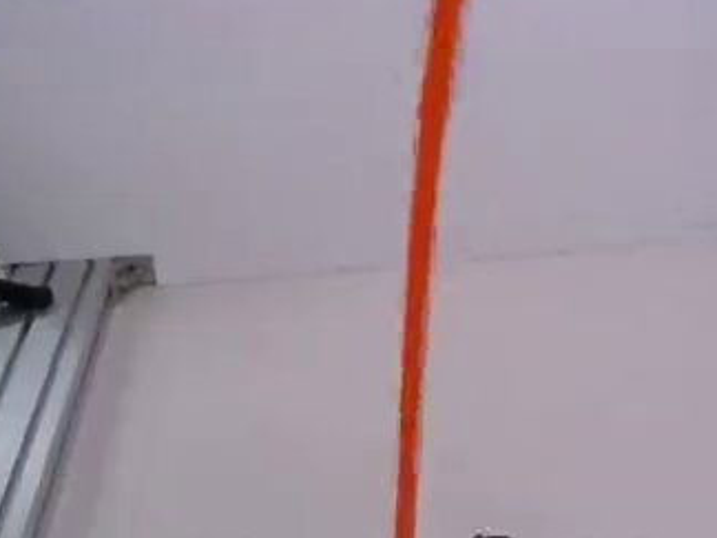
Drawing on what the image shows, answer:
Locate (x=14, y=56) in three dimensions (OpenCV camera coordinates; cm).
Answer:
(-30.0, -18.5, 75.7)

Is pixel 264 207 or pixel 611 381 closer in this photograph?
pixel 611 381

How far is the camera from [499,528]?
0.625 metres

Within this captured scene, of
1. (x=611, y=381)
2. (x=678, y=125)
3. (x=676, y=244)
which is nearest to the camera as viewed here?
(x=611, y=381)

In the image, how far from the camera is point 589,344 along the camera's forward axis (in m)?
0.786

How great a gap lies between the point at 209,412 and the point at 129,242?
0.733 feet

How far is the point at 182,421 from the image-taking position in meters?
0.733

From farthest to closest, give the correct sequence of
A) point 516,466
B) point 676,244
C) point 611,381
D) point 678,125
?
point 676,244 → point 678,125 → point 611,381 → point 516,466

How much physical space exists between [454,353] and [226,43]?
341 mm

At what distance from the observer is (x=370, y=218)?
2.856 ft

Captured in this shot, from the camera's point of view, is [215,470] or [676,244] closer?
[215,470]

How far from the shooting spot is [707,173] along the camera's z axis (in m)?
0.869

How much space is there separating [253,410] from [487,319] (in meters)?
0.240

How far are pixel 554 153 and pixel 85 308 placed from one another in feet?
1.550

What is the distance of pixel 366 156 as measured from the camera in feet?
2.731

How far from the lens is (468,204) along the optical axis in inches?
34.24

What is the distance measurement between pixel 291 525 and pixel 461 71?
0.423 metres

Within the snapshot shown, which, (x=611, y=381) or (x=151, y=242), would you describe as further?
(x=151, y=242)

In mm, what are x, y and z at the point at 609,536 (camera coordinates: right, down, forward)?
(179, 191, 614)

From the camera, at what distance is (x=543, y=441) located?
692mm

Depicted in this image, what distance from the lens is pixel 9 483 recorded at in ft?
2.104

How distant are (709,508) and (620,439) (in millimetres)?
86

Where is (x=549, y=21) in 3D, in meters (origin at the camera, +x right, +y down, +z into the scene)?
(0.170, -0.220, 0.769)
